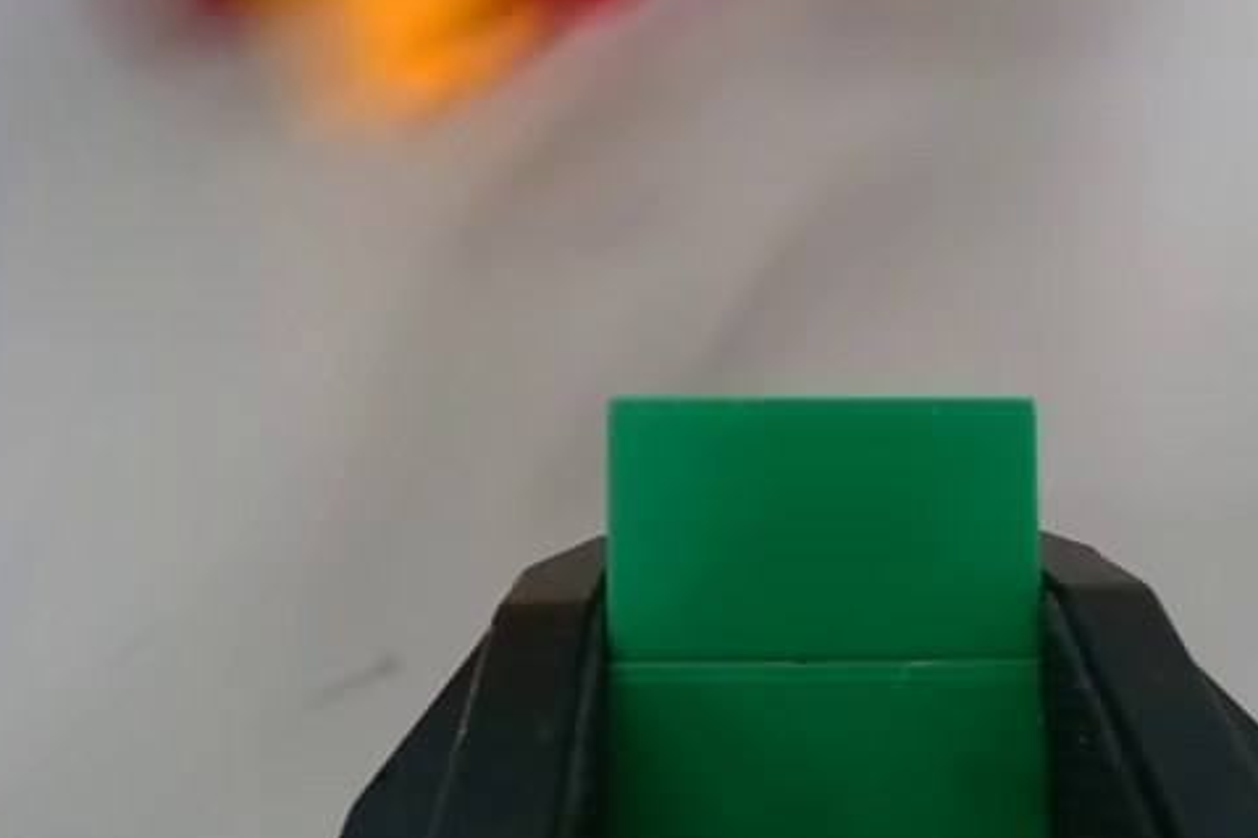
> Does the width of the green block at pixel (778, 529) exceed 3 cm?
no
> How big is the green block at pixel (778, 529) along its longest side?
around 3.2 cm
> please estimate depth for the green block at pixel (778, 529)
around 7.7 cm
